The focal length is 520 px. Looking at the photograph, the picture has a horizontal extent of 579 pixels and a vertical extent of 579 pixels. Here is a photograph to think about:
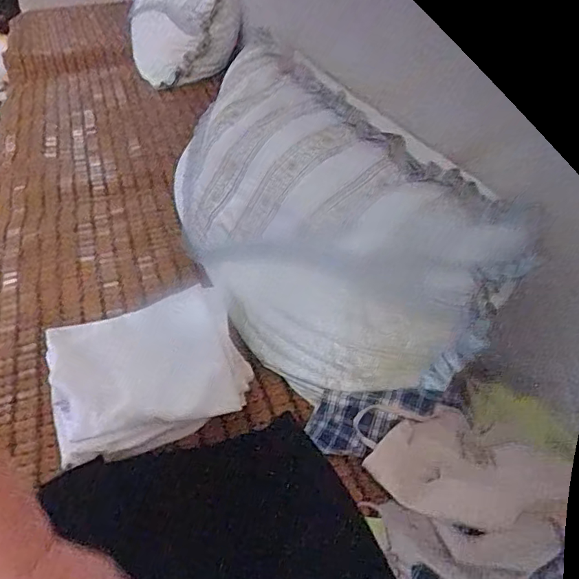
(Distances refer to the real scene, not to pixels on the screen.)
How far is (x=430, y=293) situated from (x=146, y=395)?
363 mm

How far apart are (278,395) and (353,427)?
0.122m

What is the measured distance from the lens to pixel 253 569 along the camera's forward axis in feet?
1.835

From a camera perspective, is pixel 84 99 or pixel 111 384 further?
pixel 84 99

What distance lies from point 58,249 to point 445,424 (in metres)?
0.769

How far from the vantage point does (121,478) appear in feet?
2.002

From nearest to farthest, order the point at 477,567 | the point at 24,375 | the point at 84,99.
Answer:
the point at 477,567 → the point at 24,375 → the point at 84,99

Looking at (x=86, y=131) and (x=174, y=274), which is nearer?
(x=174, y=274)

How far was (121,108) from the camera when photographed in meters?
1.457

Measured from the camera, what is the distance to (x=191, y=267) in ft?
2.932

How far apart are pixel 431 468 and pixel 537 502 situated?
11.7cm

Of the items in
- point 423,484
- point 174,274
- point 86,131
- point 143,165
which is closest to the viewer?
point 423,484

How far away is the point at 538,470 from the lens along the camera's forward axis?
1.725 feet

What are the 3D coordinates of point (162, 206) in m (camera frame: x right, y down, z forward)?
(-0.256, -0.167, 1.046)

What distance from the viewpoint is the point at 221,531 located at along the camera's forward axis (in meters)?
0.587

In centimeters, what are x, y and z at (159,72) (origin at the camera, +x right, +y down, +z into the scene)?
(-43.5, -72.9, 173.9)

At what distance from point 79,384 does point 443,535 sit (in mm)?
455

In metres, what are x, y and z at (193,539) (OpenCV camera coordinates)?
(-0.107, 0.278, 0.576)

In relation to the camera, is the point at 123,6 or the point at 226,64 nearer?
the point at 226,64

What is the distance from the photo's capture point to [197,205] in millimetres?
897

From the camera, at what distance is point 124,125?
4.750 ft

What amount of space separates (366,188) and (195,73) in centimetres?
115.7

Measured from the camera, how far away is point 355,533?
58.5 centimetres
